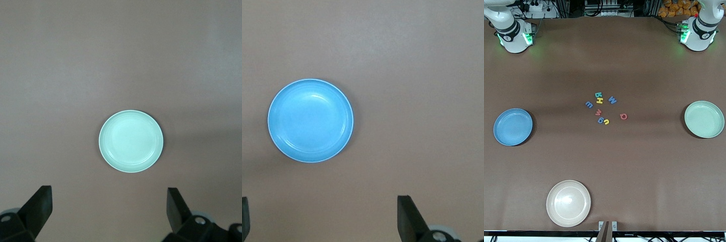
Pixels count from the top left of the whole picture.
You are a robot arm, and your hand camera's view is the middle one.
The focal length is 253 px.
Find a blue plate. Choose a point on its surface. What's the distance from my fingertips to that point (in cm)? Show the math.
Where the fingertips would meet: pixel (323, 200), depth ≈ 16.4 cm
Blue plate: pixel (310, 120), depth ≈ 60.2 cm
Forward = object depth - fingertip depth = 60.2 - 16.4 = 43.8 cm
Right of the fingertips ≈ -6.0 cm
Down from the fingertips ≈ -3.0 cm
Total distance = sqrt(forward^2 + right^2 + down^2) = sqrt(43.8^2 + (-6.0)^2 + (-3.0)^2) = 44.3 cm
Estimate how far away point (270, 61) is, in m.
0.585
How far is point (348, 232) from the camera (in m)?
0.653
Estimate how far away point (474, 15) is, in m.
0.584
